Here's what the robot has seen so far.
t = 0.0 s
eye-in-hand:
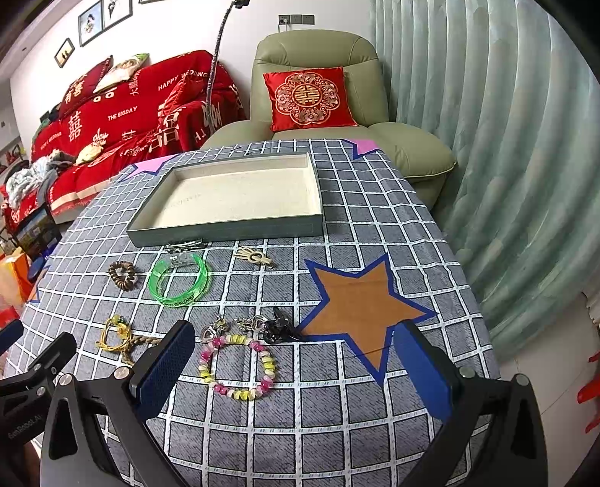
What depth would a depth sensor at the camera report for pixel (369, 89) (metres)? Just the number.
1.053
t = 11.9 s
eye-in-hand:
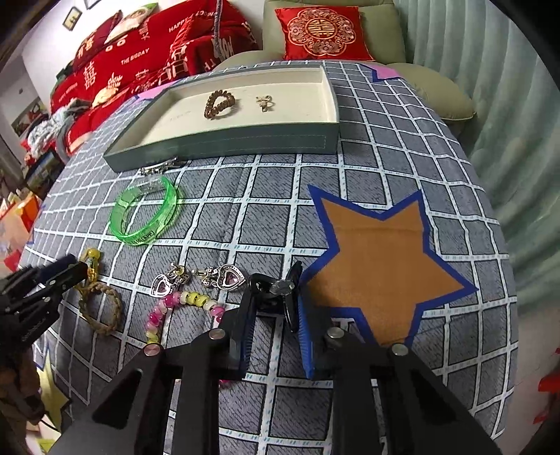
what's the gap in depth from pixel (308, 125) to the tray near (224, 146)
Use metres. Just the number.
0.029
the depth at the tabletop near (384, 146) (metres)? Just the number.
0.193
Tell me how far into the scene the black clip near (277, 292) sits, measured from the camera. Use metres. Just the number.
0.116
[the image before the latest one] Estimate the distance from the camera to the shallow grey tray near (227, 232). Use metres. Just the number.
0.298
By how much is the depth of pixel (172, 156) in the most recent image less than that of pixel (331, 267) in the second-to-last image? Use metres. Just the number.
0.068
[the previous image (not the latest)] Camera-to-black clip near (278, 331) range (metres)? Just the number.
0.203
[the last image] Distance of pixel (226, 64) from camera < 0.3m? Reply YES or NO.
NO
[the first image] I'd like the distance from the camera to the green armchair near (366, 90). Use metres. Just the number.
1.049
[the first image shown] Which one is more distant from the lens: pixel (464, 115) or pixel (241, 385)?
pixel (464, 115)
